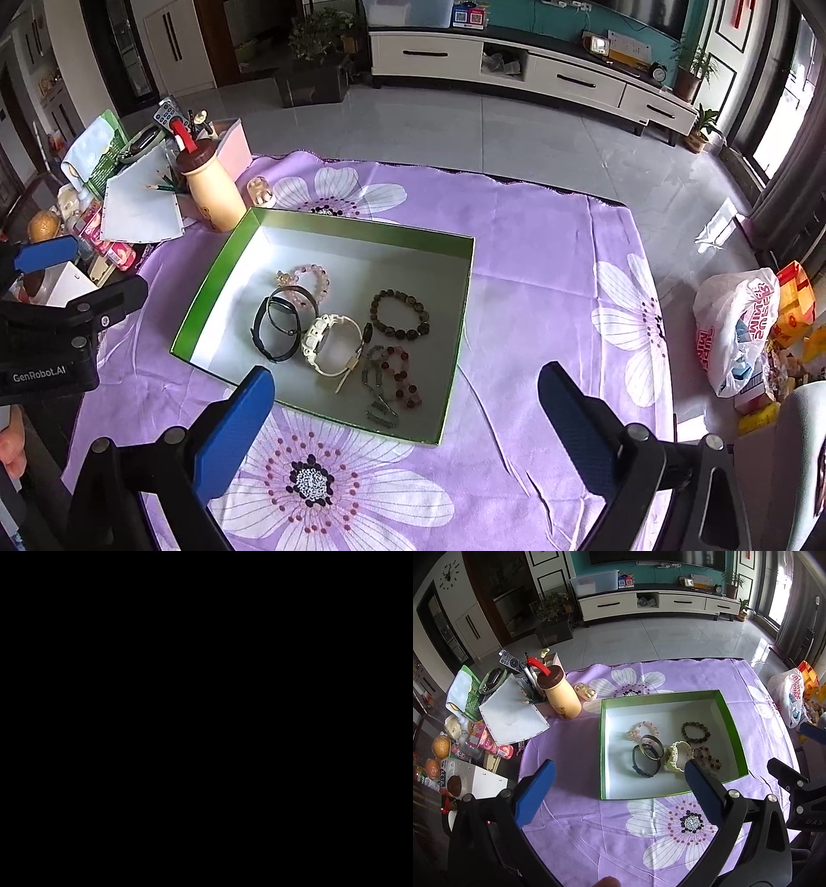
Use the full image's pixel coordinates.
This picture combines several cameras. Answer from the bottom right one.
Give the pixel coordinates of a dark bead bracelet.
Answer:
[696, 732]

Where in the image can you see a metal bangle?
[652, 750]

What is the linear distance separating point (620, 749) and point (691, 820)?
0.221 metres

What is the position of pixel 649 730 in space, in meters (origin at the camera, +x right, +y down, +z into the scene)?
(0.071, 0.036, 0.366)

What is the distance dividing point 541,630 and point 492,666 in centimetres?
98.9

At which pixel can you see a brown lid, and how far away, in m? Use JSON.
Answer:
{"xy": [553, 677], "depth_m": 0.308}

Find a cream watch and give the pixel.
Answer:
(679, 757)

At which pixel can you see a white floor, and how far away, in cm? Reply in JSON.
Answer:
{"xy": [619, 783], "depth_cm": 30.8}

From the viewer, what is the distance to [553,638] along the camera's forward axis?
1466 mm

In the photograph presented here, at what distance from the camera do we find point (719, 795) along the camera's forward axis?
0.063 meters

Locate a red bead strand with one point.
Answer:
[710, 757]

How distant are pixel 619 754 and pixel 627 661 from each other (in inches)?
39.19

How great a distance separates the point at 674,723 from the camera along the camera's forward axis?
1.202 ft

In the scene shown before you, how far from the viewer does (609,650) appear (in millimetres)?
1313

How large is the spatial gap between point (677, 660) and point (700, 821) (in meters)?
0.481

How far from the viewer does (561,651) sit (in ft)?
4.654

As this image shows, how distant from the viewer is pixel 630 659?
1.213 metres

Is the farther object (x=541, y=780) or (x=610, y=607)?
(x=610, y=607)

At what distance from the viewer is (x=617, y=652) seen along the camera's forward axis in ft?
4.203

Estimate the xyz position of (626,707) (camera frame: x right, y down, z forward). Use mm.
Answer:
(16, -15, 369)

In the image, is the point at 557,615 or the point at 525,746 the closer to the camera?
the point at 525,746

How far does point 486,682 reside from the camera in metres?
0.382

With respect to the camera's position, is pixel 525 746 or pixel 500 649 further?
pixel 500 649
